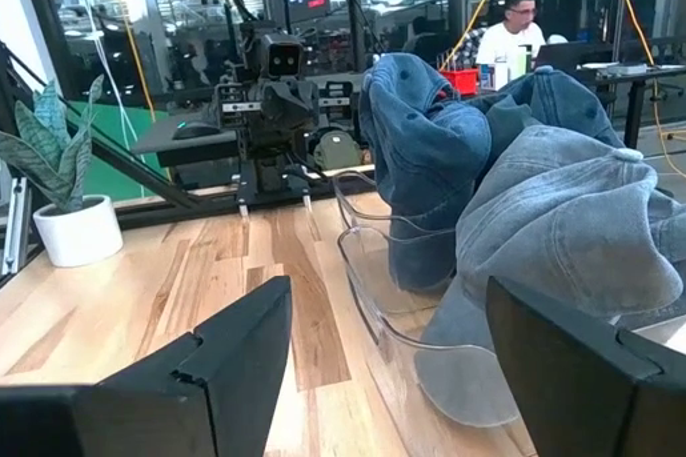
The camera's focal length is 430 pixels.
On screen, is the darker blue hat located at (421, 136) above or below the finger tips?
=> The darker blue hat located at (421, 136) appears above the finger tips in the photo.
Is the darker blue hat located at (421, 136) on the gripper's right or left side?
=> Pretty sure it's right.
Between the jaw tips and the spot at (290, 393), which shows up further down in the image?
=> The spot at (290, 393) is further down in the image.
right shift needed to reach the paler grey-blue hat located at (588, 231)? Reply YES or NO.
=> YES
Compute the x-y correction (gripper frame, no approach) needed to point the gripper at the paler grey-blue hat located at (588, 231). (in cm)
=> You'd move 10.8 centimeters right and 2.7 centimeters down.
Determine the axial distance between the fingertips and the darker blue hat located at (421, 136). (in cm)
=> Around 26.5 centimeters forward.
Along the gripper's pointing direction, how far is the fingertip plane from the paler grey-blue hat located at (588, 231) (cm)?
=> 10.7 centimeters in the pointing direction.
